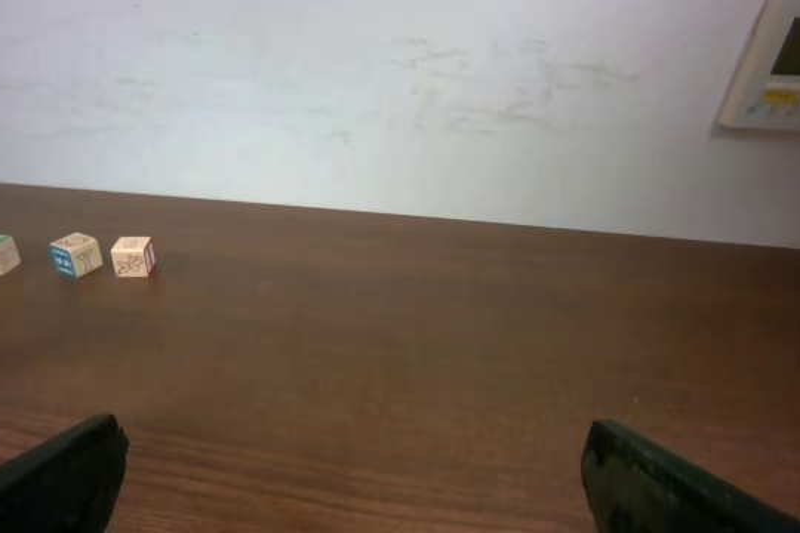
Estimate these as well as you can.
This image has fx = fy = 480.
**Give the lateral move that would center the gripper on the butterfly block @ [134, 250].**
Left: 8.2 inches

**How far is the butterfly block @ [134, 250] beyond where the jaws currently end, along the gripper axis?**
Approx. 13.7 inches

